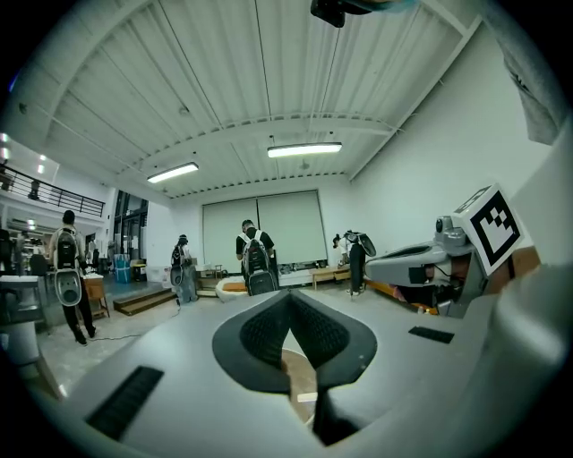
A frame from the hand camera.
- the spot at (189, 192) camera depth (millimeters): 3535
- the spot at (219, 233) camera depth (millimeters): 3774
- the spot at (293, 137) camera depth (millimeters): 2116
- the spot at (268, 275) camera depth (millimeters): 1672
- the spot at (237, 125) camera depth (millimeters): 1699
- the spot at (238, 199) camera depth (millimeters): 3880
